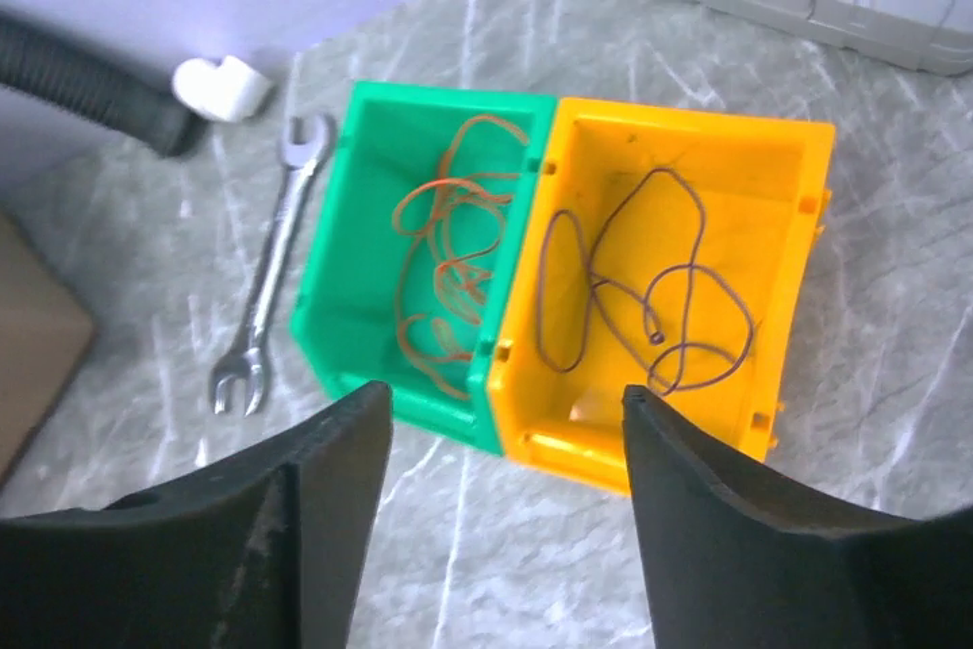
<question>Please say whether the yellow bin at (753, 161) appears left or right of the grey case at (927, 34) in the photo.</question>
<answer>Left</answer>
<question>Would a person carrying the grey case at (927, 34) over to the wrench at (243, 364) have to move it toward the right or the left side of the photo?</question>
<answer>Left</answer>
<question>In this wrist-camera image, is the grey case at (927, 34) farther from the camera than the wrench at (243, 364) or closer to it?</question>
<answer>Closer</answer>
<question>Is 6cm forward too short, in the sense that the gripper's fingertips would stop short of the yellow bin at (753, 161)? Answer yes or no.</question>
<answer>Yes</answer>
<question>To land on the wrench at (243, 364), should the grey case at (927, 34) move up or down on screen?</question>
<answer>Down</answer>
<question>On screen, relative to the wrench at (243, 364), is the yellow bin at (753, 161) up or down?</question>
<answer>Up</answer>
